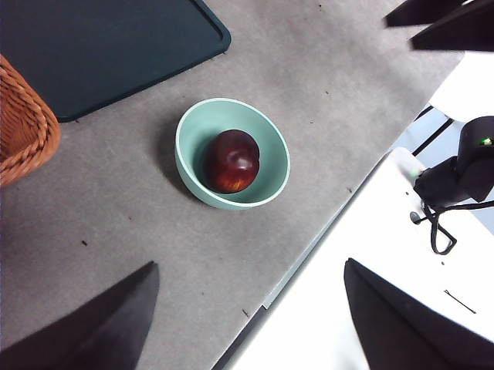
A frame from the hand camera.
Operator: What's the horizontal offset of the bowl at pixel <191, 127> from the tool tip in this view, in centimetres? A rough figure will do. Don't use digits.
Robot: Left by six centimetres.
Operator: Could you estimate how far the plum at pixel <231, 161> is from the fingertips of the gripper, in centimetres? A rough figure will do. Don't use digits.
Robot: Twenty-two centimetres.
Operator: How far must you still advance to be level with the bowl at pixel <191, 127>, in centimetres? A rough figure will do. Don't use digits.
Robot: Twenty-five centimetres.
